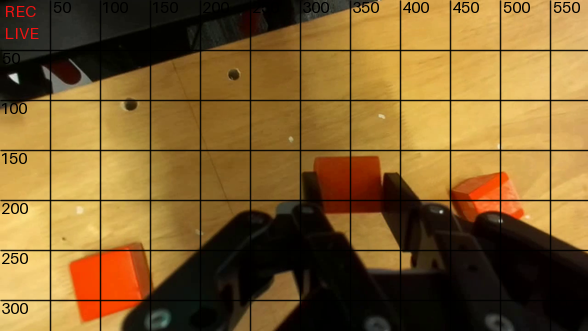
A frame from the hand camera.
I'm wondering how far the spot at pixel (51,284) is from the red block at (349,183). 8.4 inches
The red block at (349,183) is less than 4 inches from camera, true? no
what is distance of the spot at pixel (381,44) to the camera 11.6 inches
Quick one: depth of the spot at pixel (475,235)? 4.7 inches
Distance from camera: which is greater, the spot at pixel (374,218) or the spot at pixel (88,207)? the spot at pixel (374,218)
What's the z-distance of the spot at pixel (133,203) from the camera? 9.5 inches
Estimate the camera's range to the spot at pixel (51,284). 8.9 inches
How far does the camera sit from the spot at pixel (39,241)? 9.0 inches
